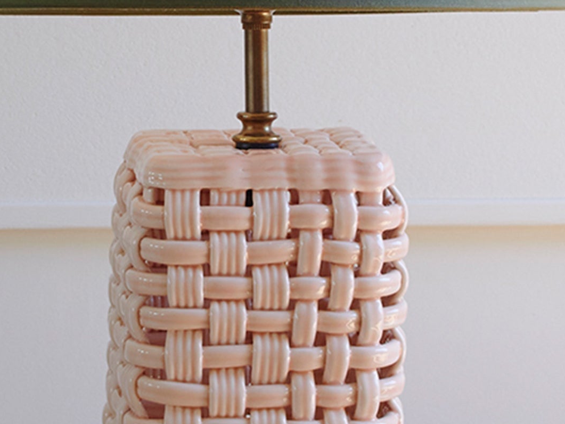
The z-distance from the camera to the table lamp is 40.8 inches.
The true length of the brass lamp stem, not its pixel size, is 2.8 inches.
